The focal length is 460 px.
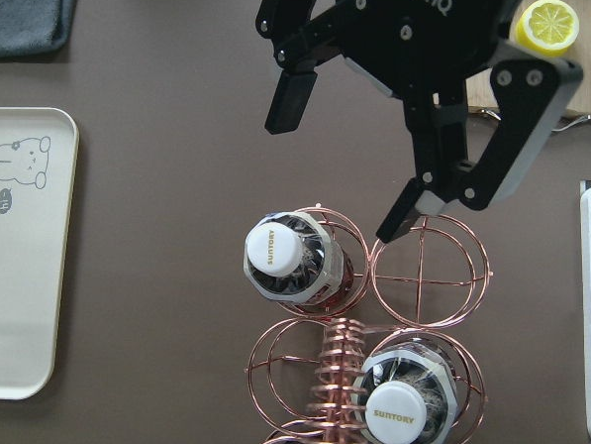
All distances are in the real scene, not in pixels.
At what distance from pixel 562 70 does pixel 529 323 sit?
0.373m

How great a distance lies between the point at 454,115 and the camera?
19.0cm

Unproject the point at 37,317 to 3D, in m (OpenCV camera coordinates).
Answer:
(-0.267, 0.099, 0.476)

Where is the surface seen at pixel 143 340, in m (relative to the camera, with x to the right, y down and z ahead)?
(-0.155, 0.121, 0.470)

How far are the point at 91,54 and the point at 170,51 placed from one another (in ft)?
0.301

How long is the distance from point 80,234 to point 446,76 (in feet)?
1.413

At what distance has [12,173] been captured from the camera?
0.506 m

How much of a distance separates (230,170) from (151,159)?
0.286 ft

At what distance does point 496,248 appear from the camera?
0.472 m

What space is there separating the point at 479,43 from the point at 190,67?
0.415m

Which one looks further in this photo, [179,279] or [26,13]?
[26,13]

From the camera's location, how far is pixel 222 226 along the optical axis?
48.8 cm

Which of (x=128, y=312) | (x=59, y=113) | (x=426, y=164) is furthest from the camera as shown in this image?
(x=59, y=113)

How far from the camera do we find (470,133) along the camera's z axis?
0.496 meters

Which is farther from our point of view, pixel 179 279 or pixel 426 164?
pixel 179 279

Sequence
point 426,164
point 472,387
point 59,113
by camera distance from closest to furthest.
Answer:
point 426,164, point 472,387, point 59,113

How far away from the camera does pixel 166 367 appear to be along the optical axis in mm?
464

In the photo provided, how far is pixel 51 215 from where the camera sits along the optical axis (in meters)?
0.495

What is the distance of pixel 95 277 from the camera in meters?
0.483

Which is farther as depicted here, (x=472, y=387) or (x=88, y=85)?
(x=88, y=85)

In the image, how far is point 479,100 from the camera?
489 mm

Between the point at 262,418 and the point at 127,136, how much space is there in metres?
0.331

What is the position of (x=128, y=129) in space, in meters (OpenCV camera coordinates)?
(-0.185, -0.102, 0.511)
